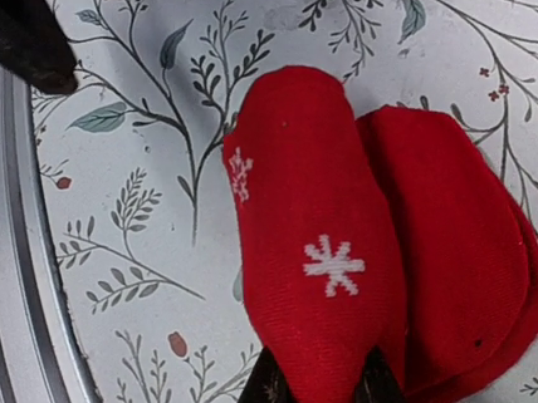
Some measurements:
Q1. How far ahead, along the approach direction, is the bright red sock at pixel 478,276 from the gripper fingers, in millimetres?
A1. Approx. 7 mm.

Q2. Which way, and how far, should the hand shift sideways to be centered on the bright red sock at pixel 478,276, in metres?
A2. Roughly 0.036 m right for the bright red sock at pixel 478,276.

